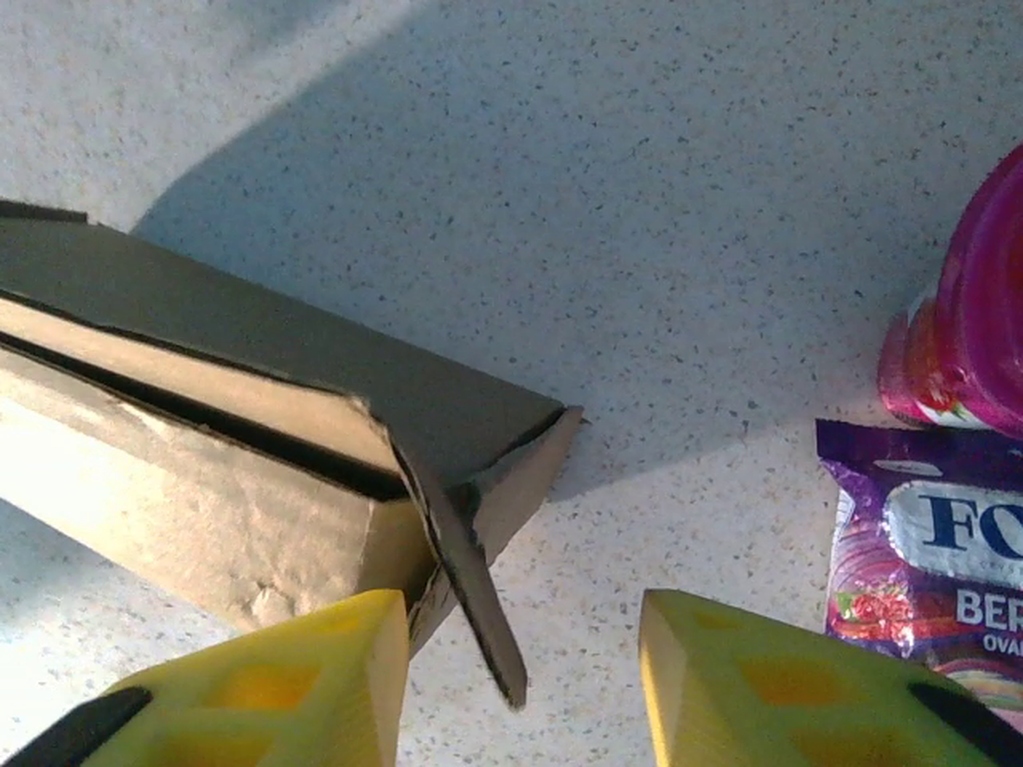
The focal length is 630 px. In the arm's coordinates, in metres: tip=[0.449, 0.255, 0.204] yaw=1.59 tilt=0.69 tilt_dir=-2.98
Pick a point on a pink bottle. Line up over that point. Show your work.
Pink bottle: at (977, 304)
Where the gripper would land: (571, 560)
Error right in the picture ≈ 0.121 m
Error up in the picture ≈ 0.074 m
Picture right, in the arm's axes = (cos(yaw), sin(yaw)) = (cos(1.59), sin(1.59)) = (-0.019, 1.000)
Picture up, in the arm's axes = (-sin(yaw), cos(yaw)) = (-1.000, -0.019)
Move = error right · picture right + error up · picture up = 0.121 · (-0.019, 1.000) + 0.074 · (-1.000, -0.019) = (-0.076, 0.120) m
Goal = tip + move = (0.449, 0.255) + (-0.076, 0.120) = (0.373, 0.375) m
Length of the move = √((-0.076)² + 0.120²) = 0.142 m
Lined up before the move (within 0.02 m)? 0.142 ≥ 0.02, so no
